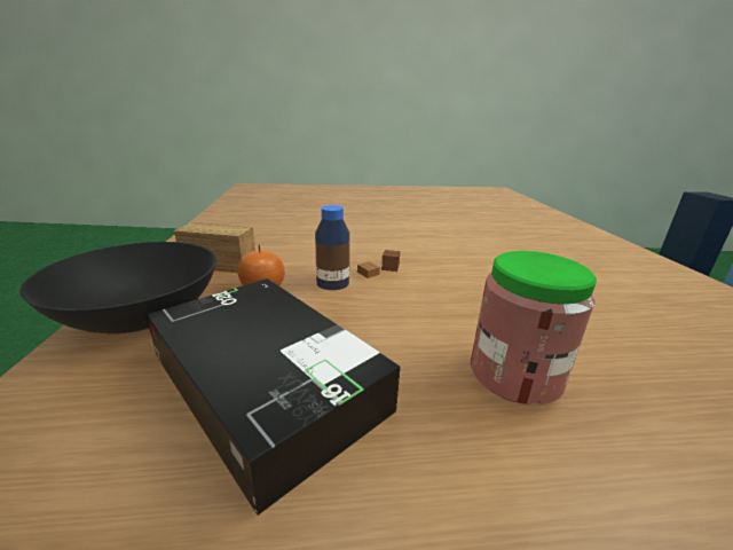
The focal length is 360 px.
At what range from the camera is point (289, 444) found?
218 mm

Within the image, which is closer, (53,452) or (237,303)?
(53,452)

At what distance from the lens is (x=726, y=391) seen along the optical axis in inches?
13.26

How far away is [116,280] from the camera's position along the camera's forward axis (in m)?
0.459

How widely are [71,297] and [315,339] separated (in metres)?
0.315

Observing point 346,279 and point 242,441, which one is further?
point 346,279

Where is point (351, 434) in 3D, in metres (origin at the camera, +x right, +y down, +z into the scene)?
(-0.011, 0.118, 0.263)

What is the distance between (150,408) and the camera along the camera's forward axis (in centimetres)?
29.5

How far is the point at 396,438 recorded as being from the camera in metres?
0.276

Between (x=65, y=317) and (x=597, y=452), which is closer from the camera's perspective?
(x=597, y=452)

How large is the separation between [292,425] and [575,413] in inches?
9.50

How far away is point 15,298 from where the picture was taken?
1.895m

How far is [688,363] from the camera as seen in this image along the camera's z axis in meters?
0.373

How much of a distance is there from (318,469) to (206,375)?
10.5cm

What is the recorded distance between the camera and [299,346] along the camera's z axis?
0.975ft

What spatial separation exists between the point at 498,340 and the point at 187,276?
0.394 meters

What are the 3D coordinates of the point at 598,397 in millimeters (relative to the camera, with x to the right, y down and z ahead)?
(211, 111, 324)
